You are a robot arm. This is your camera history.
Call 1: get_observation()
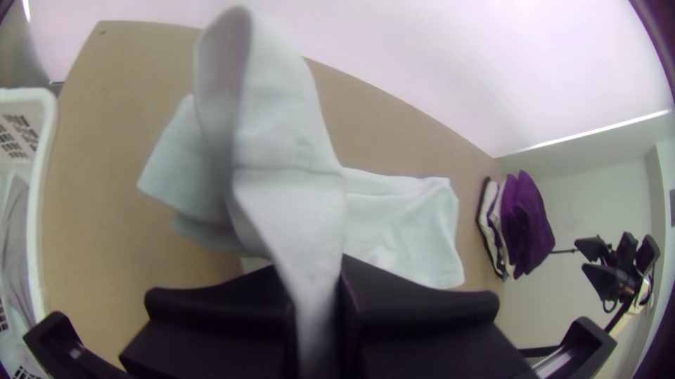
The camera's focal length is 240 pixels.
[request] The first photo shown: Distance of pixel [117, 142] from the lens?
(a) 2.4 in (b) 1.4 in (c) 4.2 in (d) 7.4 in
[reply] d
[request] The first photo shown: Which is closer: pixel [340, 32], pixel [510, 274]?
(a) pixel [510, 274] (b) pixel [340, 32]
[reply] b
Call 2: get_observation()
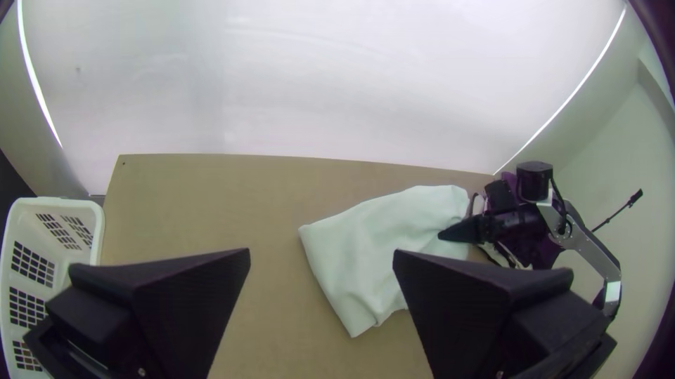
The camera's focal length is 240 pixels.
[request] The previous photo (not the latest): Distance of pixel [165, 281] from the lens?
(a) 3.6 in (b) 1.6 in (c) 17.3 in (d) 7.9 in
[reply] d
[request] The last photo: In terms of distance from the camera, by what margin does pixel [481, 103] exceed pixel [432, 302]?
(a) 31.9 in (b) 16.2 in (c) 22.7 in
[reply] c
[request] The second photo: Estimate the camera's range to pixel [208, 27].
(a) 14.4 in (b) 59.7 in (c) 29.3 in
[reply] a
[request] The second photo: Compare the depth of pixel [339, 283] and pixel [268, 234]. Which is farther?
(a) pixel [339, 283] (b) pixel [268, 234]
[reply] b
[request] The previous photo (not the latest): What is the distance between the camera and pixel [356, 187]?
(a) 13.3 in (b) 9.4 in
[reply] a
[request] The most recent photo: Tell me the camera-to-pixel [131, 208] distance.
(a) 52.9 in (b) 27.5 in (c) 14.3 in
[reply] c
